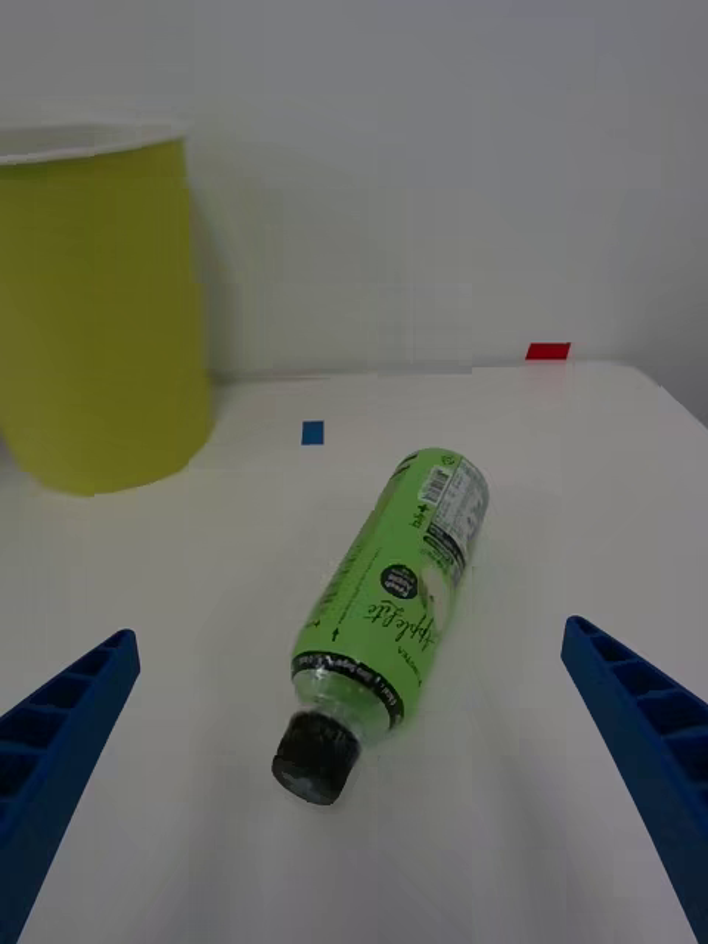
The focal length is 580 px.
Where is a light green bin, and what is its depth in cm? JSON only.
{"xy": [96, 311], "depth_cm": 35.1}
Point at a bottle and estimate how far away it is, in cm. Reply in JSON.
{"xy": [390, 590], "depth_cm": 26.8}
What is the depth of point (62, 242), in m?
0.316
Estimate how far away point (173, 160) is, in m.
0.354
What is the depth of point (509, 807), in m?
0.247
